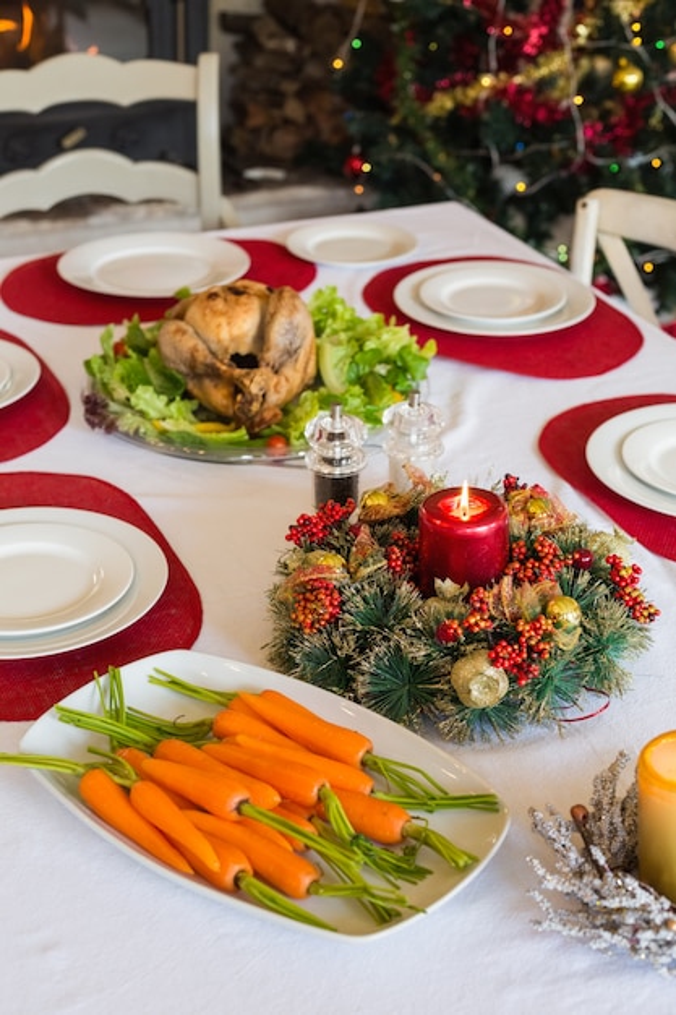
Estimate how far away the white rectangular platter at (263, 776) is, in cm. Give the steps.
Edges: (52, 708), (472, 880)
Real size ≈ 30.4 cm
Apparent size = √((472 - 52)² + (880 - 708)²) = 454 px
Focal length ≈ 1270 px
Depth = focal length × real size / apparent size = 1270 × 30.4 / 454 = 85.0 cm
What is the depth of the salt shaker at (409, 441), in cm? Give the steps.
Edges: (417, 392), (424, 480)
Real size ≈ 7.9 cm
Apparent size = √((424 - 417)² + (480 - 392)²) = 88 px
Depth = focal length × real size / apparent size = 1270 × 7.9 / 88 = 114.0 cm
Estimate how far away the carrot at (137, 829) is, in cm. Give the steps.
Edges: (86, 772), (189, 875)
Real size ≈ 9.1 cm
Apparent size = √((189 - 86)² + (875 - 772)²) = 146 px
Depth = focal length × real size / apparent size = 1270 × 9.1 / 146 = 79.2 cm
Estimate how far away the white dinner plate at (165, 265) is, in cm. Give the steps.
Edges: (57, 273), (249, 258)
Real size ≈ 27.2 cm
Apparent size = √((249 - 57)² + (273 - 258)²) = 193 px
Depth = focal length × real size / apparent size = 1270 × 27.2 / 193 = 179.0 cm
